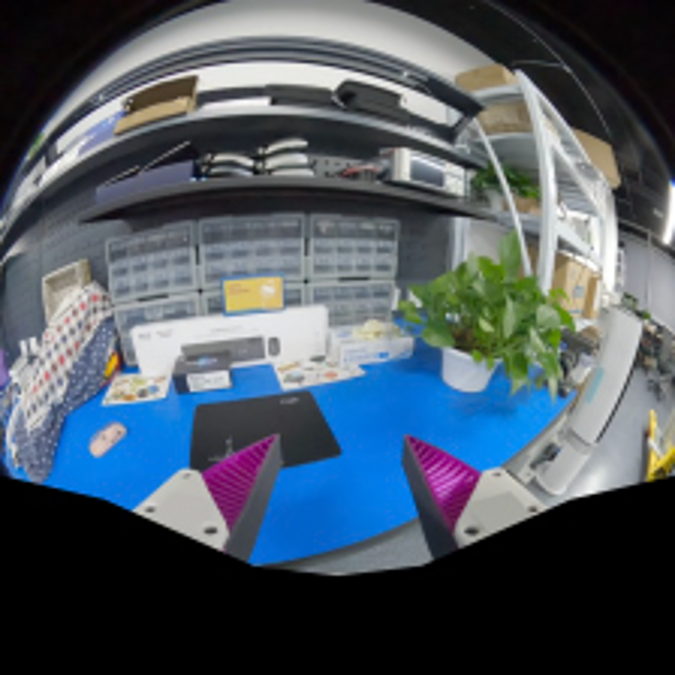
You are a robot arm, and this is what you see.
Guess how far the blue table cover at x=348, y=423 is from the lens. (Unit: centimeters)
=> Around 48.4 cm.
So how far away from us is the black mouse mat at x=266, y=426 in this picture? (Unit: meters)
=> Around 0.463 m.
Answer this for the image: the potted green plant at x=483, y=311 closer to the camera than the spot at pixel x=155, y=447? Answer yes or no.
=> No.
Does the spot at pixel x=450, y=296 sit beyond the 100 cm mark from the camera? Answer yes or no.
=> No.
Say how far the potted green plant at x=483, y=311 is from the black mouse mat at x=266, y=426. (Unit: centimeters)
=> Around 48.2 cm.
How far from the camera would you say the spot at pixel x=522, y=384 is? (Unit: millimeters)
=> Around 358 mm.
